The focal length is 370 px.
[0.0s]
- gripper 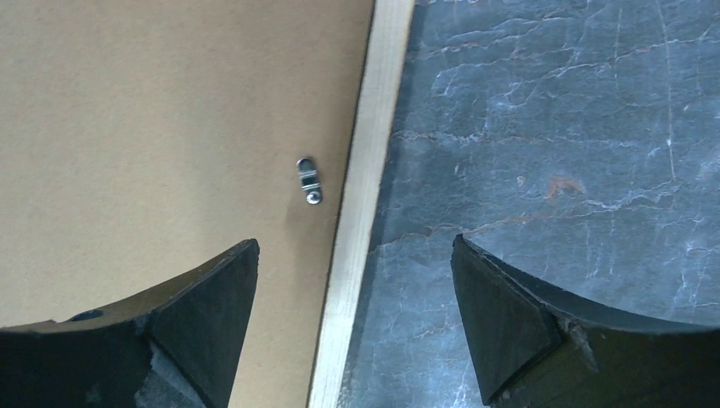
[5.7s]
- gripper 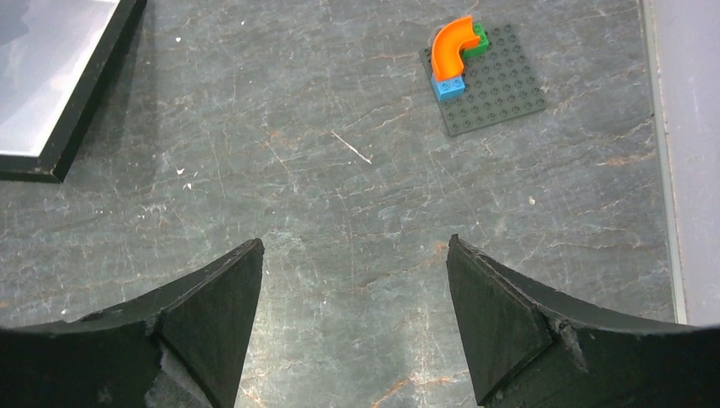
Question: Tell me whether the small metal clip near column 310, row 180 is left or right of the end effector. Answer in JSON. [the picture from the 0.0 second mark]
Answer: {"result": "left"}

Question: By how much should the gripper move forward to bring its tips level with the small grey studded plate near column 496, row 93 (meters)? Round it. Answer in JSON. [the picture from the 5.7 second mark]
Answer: {"result_m": 0.32}

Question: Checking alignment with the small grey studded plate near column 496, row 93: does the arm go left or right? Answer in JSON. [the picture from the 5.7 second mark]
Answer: {"result": "right"}

